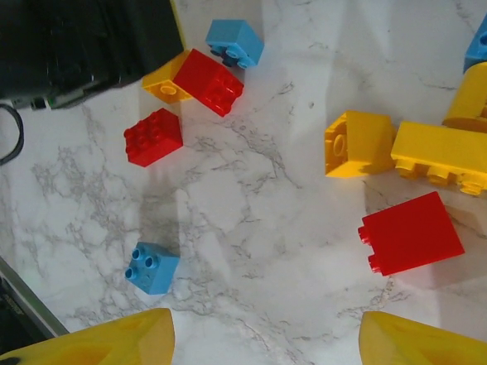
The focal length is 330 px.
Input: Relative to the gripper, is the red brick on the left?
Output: no
